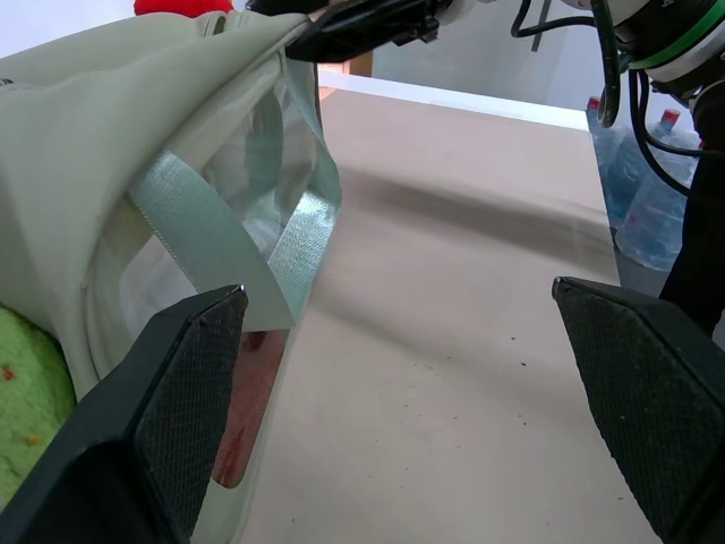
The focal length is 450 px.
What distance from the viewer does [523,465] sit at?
0.664 feet

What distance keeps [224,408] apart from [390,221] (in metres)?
0.294

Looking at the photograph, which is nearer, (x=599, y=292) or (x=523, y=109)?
(x=599, y=292)

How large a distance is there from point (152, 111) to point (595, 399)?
0.443 ft

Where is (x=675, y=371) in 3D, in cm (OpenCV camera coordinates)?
(4.5, 1.4, 6.4)

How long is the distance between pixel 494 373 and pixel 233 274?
16.4 cm

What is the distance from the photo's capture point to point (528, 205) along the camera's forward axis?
0.405m

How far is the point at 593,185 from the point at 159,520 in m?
0.482

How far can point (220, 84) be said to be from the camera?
0.516 ft

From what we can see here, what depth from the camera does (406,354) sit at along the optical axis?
0.830ft

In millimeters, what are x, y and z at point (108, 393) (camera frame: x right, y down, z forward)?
(-35, 17, 62)

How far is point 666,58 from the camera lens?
0.882ft

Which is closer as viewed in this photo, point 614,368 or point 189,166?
point 614,368

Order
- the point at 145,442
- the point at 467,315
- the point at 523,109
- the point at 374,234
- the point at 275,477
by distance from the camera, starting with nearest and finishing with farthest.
the point at 145,442 < the point at 275,477 < the point at 467,315 < the point at 374,234 < the point at 523,109

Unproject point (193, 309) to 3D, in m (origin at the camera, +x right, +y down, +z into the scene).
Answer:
(-0.031, 0.007, 0.081)

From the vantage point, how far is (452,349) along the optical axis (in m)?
0.258

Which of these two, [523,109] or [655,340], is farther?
[523,109]

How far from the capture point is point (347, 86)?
0.675 m

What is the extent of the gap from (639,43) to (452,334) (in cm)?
20.9

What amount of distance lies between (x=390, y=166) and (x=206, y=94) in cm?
31.6

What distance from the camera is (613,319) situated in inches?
3.13

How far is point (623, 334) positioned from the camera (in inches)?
3.01

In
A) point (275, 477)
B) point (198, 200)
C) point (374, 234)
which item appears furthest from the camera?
point (374, 234)
